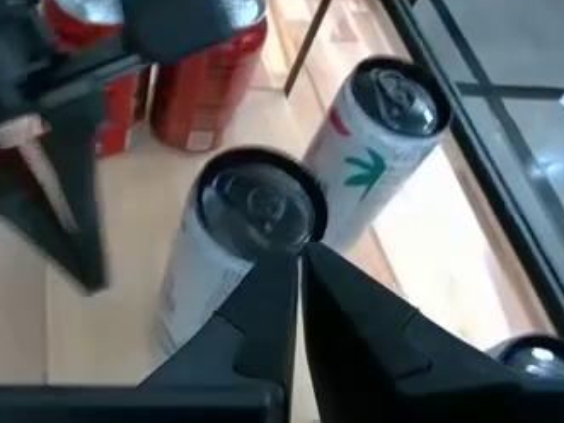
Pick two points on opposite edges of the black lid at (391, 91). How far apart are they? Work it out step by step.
Physical size ≈ 5.0 cm
Edge pixels: (357, 68), (443, 125)
Size in the image = √((443 - 357)² + (125 - 68)²) = 103 px
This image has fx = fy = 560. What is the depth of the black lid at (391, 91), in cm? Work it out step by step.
Depth = focal length · physical size / size in the image = 560 · 5.0 / 103 = 27.2 cm
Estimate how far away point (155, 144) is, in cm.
41.1
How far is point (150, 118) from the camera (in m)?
0.413
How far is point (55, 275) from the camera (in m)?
0.337
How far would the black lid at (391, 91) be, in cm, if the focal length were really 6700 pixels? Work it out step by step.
Depth = focal length · physical size / size in the image = 6700 · 5.0 / 103 = 325.2 cm
